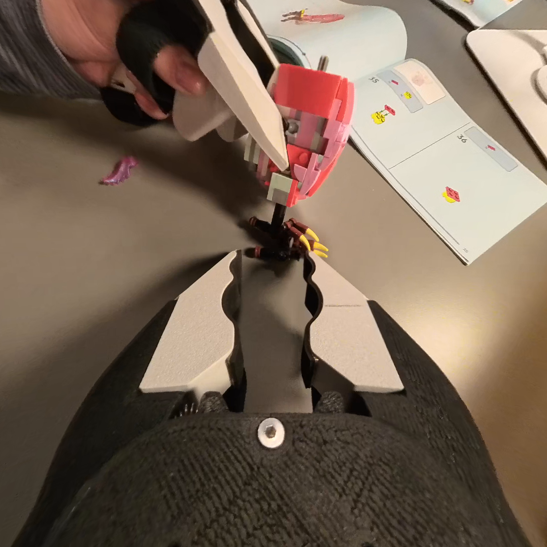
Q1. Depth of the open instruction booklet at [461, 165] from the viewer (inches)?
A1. 8.0 in

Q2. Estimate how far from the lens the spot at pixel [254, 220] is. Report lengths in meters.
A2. 0.156 m

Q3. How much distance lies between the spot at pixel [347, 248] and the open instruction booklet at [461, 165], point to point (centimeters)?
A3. 14.0 cm

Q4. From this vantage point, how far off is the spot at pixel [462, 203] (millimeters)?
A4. 189 mm

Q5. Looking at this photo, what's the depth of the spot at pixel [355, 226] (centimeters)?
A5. 17.4 cm

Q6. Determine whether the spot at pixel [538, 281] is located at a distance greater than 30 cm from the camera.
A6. no

